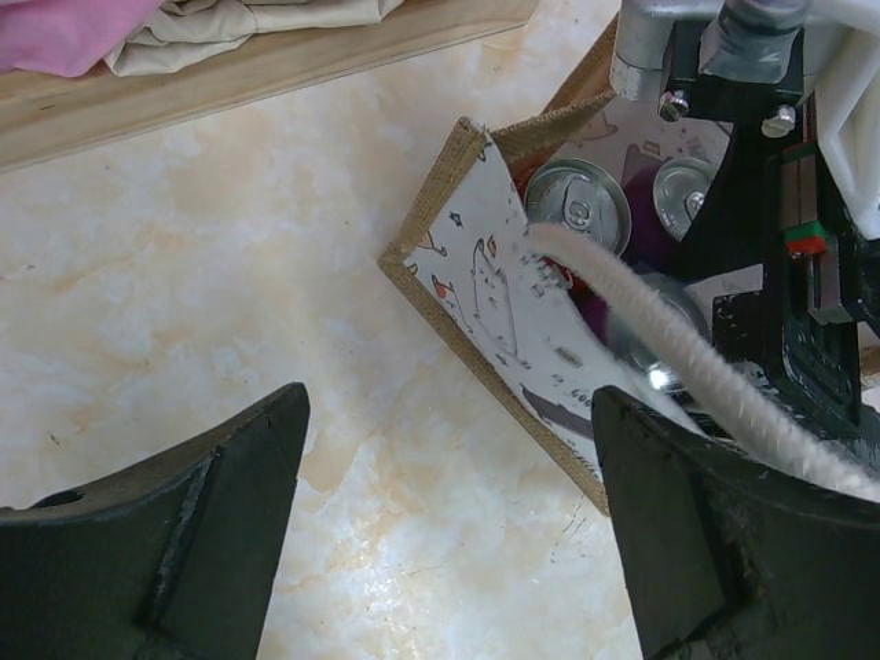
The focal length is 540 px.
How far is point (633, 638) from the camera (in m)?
0.327
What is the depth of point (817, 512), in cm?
6.5
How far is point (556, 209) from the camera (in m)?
0.237
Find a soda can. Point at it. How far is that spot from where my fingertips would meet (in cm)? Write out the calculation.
Where the fingertips would meet: pixel (450, 400), depth ≈ 14.9 cm
Soda can: pixel (572, 193), depth ≈ 24.1 cm
Ahead = object depth − fingertip depth = 24.1 − 14.9 = 9.2 cm
Right of the fingertips ≈ 5.6 cm
Down from the fingertips ≈ -8.1 cm
Distance = √(ahead² + right² + down²) = √(9.2² + 5.6² + (-8.1)²) = 13.5 cm
